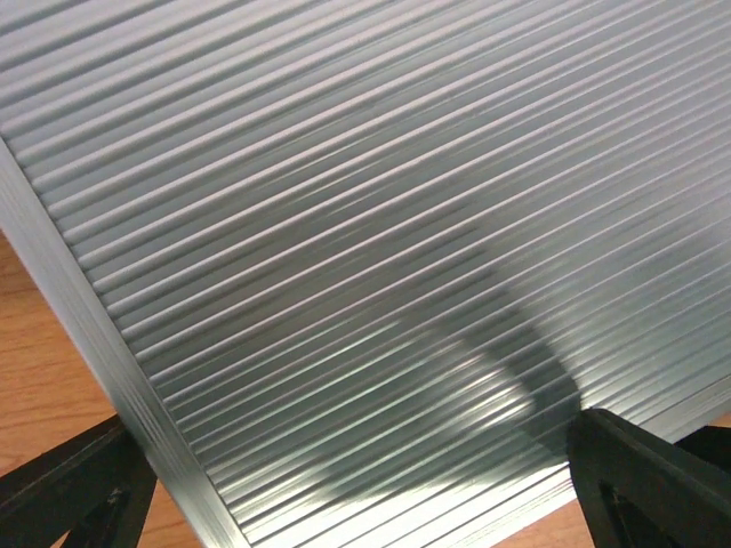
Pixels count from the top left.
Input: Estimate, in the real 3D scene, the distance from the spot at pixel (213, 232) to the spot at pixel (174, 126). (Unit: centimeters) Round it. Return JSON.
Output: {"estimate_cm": 2}
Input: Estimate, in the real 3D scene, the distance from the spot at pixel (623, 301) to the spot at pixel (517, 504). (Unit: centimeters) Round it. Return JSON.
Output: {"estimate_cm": 5}
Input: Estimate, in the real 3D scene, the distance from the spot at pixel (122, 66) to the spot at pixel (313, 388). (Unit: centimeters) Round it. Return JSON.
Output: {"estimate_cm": 7}
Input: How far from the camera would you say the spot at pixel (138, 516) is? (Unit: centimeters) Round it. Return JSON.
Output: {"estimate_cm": 9}
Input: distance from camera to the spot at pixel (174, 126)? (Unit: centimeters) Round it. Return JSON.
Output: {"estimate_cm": 8}
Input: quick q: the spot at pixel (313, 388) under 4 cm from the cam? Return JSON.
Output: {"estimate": false}
